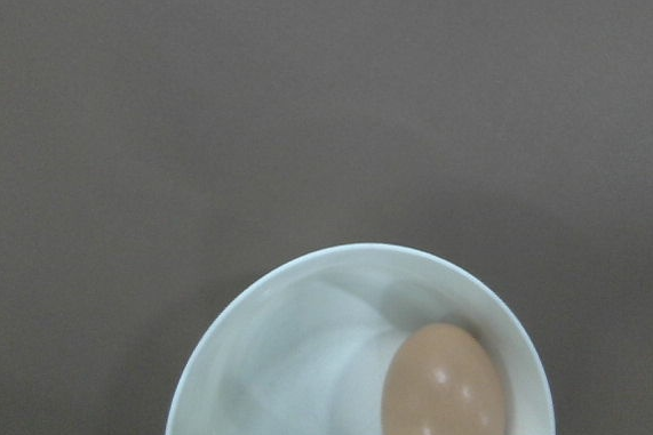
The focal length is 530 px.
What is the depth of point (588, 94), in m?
0.238
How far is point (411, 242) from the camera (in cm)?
22.1
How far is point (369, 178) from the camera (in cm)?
22.1
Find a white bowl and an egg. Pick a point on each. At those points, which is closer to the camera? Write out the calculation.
White bowl: pixel (287, 369), depth ≈ 20.7 cm
Egg: pixel (444, 392), depth ≈ 17.9 cm
Compare the depths: 17.9 < 20.7
Closer to the camera: egg
